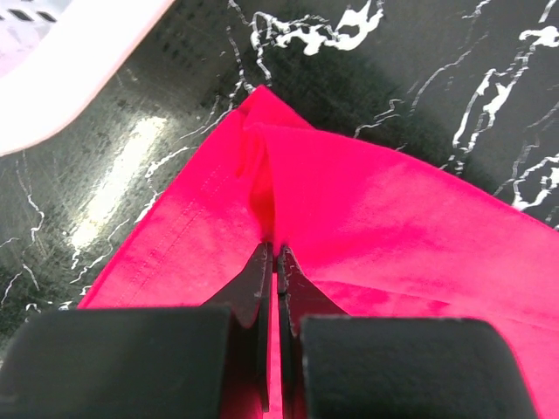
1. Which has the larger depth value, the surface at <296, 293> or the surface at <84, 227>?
surface at <84, 227>
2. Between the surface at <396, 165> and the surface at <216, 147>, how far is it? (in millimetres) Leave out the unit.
97
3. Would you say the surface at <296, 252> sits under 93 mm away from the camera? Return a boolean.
false
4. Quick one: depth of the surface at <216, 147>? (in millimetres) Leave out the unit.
177
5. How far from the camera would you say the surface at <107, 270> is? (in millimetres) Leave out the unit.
192
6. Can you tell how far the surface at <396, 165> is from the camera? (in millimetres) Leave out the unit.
185
